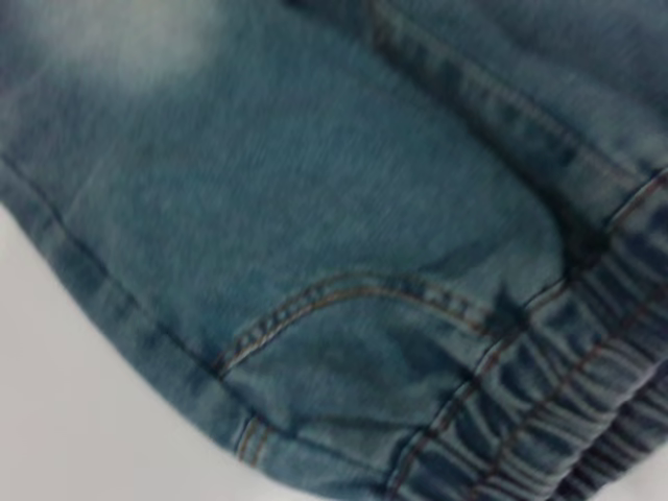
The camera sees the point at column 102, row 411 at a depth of 11.0 inches.
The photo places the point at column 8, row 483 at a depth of 11.0 inches.
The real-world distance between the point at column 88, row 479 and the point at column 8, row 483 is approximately 1.5 inches.
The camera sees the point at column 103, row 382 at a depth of 11.1 inches.
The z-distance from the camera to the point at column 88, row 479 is 10.7 inches.
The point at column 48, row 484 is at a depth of 10.8 inches.
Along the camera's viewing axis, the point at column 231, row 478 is 10.2 inches out.
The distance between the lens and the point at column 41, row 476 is 10.9 inches.
